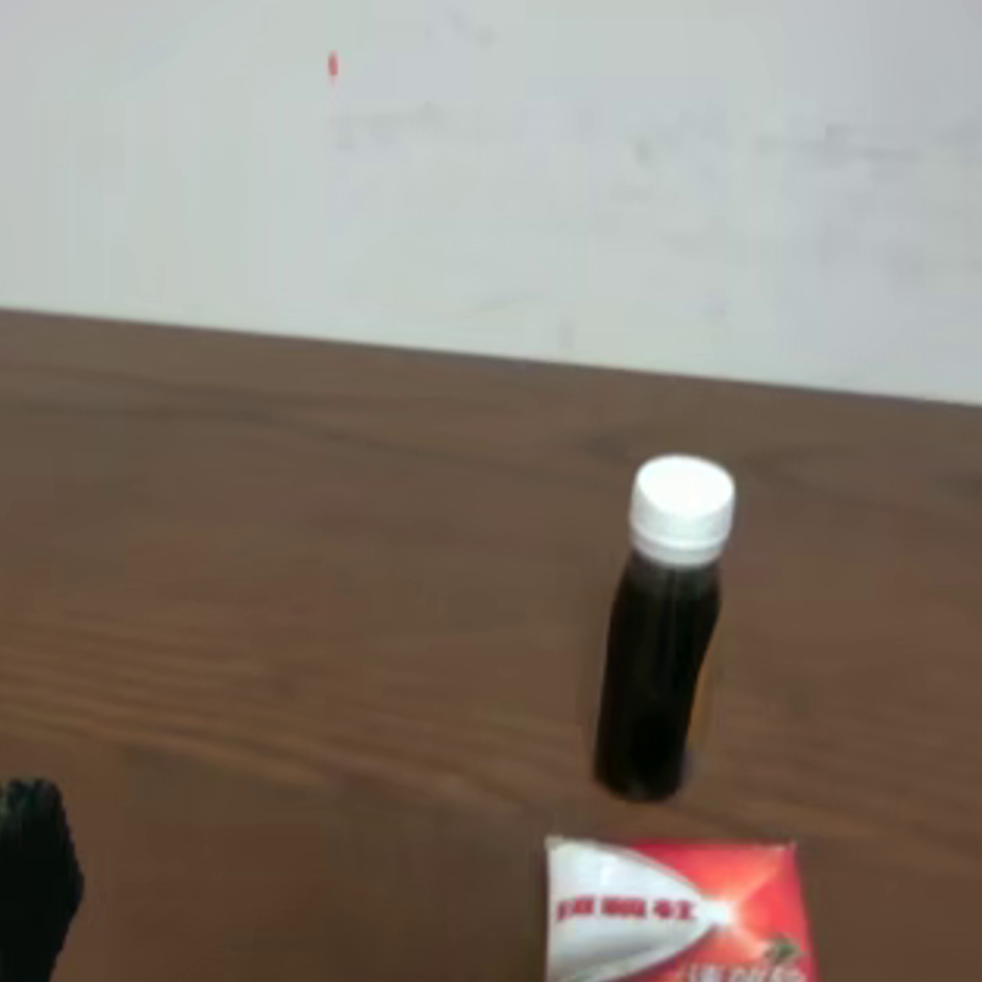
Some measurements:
estimated width of the white cap at <683, 498> = 1.1 in
depth at the red packet at <673, 914> = 10.3 in
the white cap at <683, 498> camera range = 11.6 in
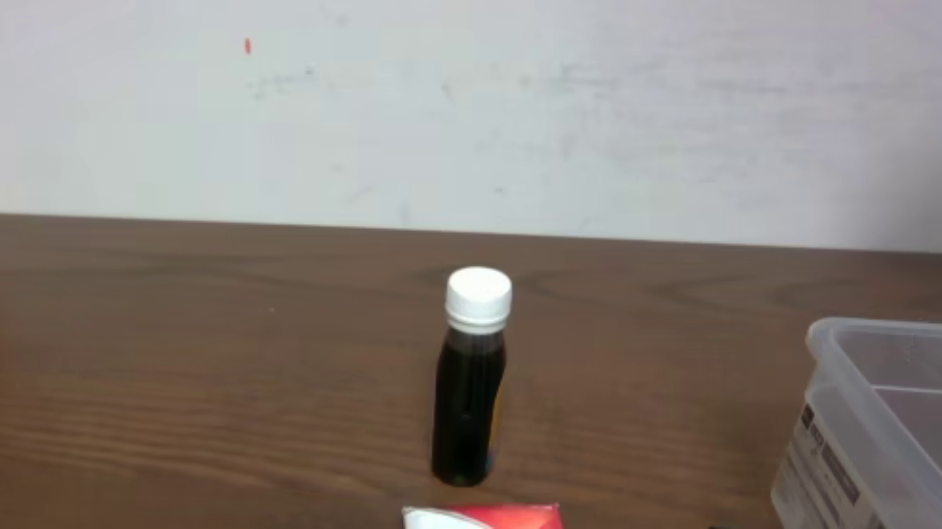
depth at the container at <882, 484> = 9.0 in
the white cap at <480, 286> camera range = 11.0 in
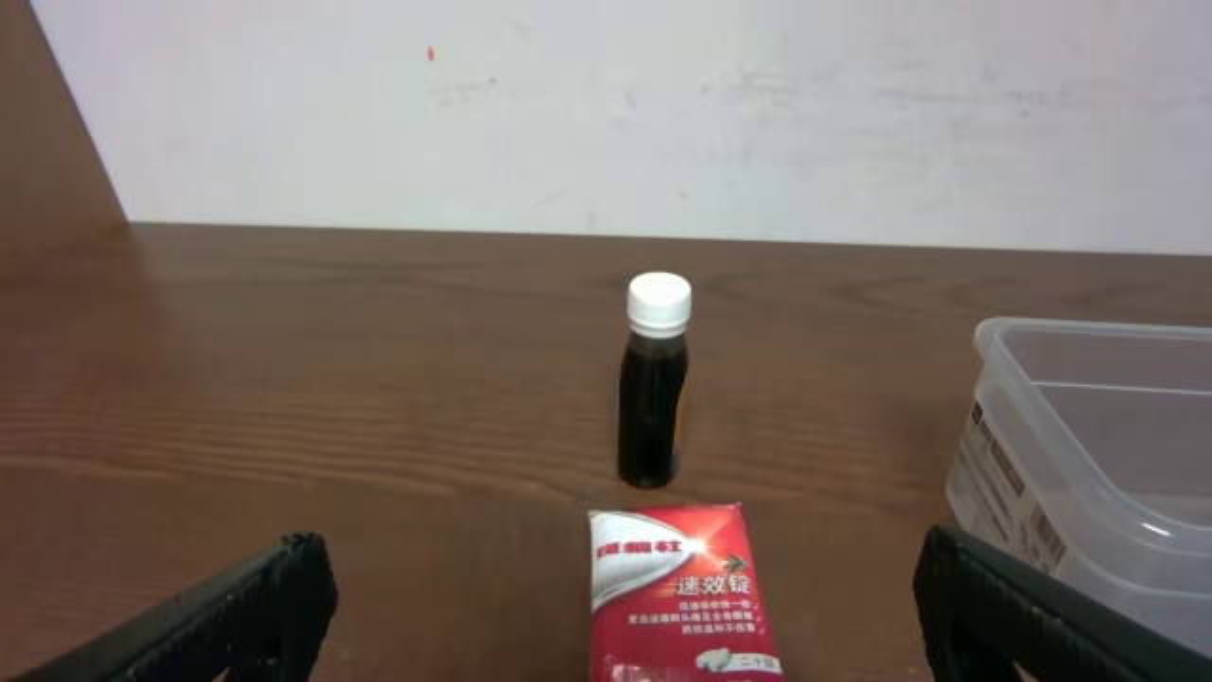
depth at the red packet at <678, 612> = 9.1 in
the white cap at <658, 292> camera range = 11.1 in
